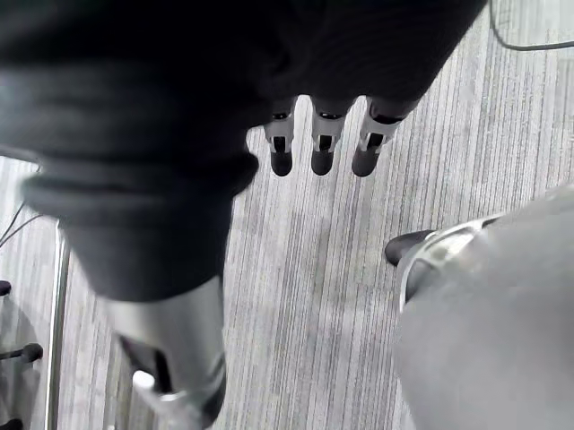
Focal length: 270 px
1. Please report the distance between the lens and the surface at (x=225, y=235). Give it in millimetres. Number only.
68
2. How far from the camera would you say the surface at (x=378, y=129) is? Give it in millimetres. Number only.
131
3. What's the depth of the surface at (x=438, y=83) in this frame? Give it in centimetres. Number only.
54.8
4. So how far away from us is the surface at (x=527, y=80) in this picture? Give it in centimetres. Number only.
49.1
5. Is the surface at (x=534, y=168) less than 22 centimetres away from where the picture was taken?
No
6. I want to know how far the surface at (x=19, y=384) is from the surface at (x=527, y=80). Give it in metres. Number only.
1.672
